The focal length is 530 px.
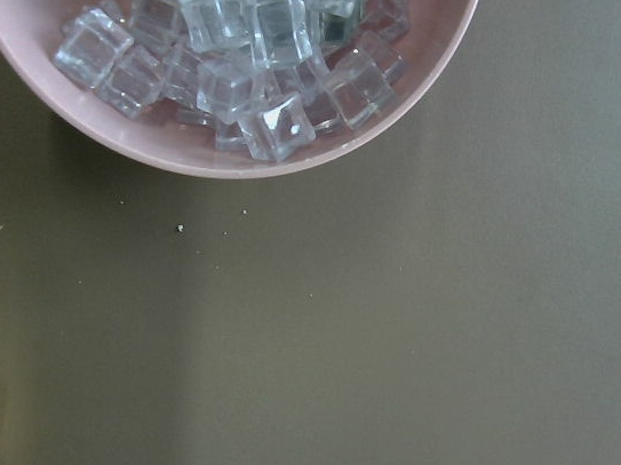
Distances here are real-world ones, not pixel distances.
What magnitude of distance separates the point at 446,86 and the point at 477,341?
0.152 meters

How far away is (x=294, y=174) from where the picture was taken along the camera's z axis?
0.304m

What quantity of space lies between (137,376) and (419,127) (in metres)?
0.219

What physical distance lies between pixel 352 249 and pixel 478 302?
83mm

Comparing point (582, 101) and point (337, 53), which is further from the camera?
point (582, 101)

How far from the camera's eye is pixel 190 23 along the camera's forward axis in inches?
8.46

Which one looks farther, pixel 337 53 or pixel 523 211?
pixel 523 211

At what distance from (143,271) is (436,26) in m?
0.203

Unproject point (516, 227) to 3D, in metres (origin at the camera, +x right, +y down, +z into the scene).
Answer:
(0.122, -0.003, 0.311)

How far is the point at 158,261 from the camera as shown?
30.6 cm

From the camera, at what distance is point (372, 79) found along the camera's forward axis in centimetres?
22.5

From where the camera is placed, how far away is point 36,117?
295 millimetres

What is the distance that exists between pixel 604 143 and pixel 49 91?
29.2 cm

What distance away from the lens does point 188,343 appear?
31.2 cm

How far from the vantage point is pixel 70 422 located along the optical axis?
0.314 meters

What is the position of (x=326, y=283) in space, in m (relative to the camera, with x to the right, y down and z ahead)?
(0.009, 0.030, 0.311)

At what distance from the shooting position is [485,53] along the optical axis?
0.300 metres

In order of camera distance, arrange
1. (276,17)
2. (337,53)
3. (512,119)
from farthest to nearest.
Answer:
(512,119)
(337,53)
(276,17)

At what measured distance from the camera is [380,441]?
0.322 meters

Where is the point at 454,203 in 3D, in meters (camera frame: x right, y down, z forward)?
(0.085, -0.017, 0.309)

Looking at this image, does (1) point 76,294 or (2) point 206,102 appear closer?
(2) point 206,102

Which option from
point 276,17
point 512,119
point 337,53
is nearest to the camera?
point 276,17

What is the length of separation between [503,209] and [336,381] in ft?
0.468
